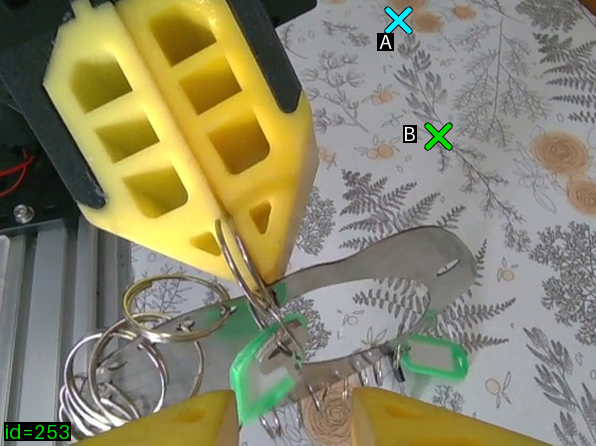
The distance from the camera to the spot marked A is 17.7 in.
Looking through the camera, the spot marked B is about 14.6 in away.
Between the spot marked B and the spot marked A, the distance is 5.7 in.
